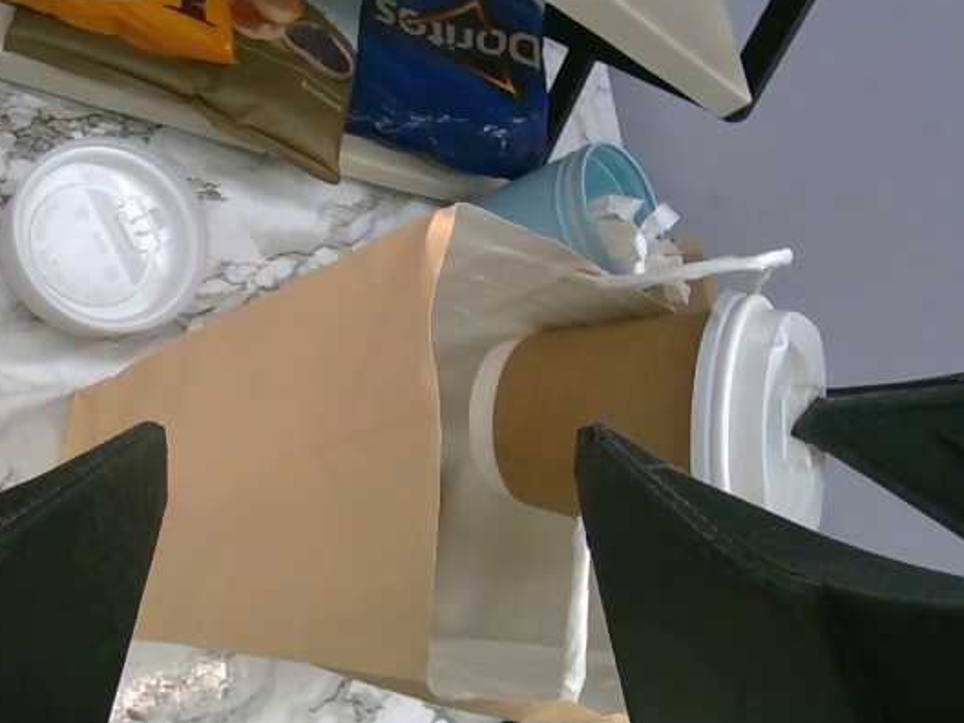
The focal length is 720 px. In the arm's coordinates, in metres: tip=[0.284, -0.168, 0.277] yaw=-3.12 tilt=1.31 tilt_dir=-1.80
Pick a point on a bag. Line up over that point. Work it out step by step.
Bag: pixel (276, 488)
Going straight down, the gripper lands at: (6, 525)
Error right in the picture ≈ 0.020 m
Error up in the picture ≈ -0.001 m
Picture right, in the arm's axes = (cos(yaw), sin(yaw)) = (cos(-3.12), sin(-3.12)) = (-1.000, -0.022)
Picture up, in the arm's axes = (-sin(yaw), cos(yaw)) = (0.022, -1.000)
Move = error right × picture right + error up × picture up = 0.020 × (-1.000, -0.022) + (-0.001) × (0.022, -1.000) = (-0.020, 0.001) m
Target = tip + move = (0.284, -0.168) + (-0.020, 0.001) = (0.264, -0.167) m
Length of the move = √((-0.020)² + 0.001²) = 0.02002 m
Lined up before moving (within 0.02 m)? 0.02002 ≥ 0.02, so no
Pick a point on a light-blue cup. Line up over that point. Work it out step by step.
Light-blue cup: pixel (579, 205)
Going straight down, the gripper lands at: (6, 525)
Error right in the picture ≈ 0.256 m
Error up in the picture ≈ 0.203 m
Picture right, in the arm's axes = (cos(yaw), sin(yaw)) = (cos(-3.12), sin(-3.12)) = (-1.000, -0.022)
Picture up, in the arm's axes = (-sin(yaw), cos(yaw)) = (0.022, -1.000)
Move = error right × picture right + error up × picture up = 0.256 × (-1.000, -0.022) + 0.203 × (0.022, -1.000) = (-0.252, -0.209) m
Target = tip + move = (0.284, -0.168) + (-0.252, -0.209) = (0.032, -0.377) m
Length of the move = √((-0.252)² + (-0.209)²) = 0.327 m
Lined up before moving (within 0.02 m)? 0.327 ≥ 0.02, so no
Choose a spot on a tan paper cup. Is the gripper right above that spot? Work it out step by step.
Tan paper cup: pixel (610, 409)
Going straight down, the gripper lands at: (6, 525)
Error right in the picture ≈ 0.099 m
Error up in the picture ≈ 0.024 m
Picture right, in the arm's axes = (cos(yaw), sin(yaw)) = (cos(-3.12), sin(-3.12)) = (-1.000, -0.022)
Picture up, in the arm's axes = (-sin(yaw), cos(yaw)) = (0.022, -1.000)
Move = error right × picture right + error up × picture up = 0.099 × (-1.000, -0.022) + 0.024 × (0.022, -1.000) = (-0.098, -0.026) m
Target = tip + move = (0.284, -0.168) + (-0.098, -0.026) = (0.186, -0.194) m
Length of the move = √((-0.098)² + (-0.026)²) = 0.101 m
Lined up (within 0.02 m)? 0.101 ≥ 0.02, so no
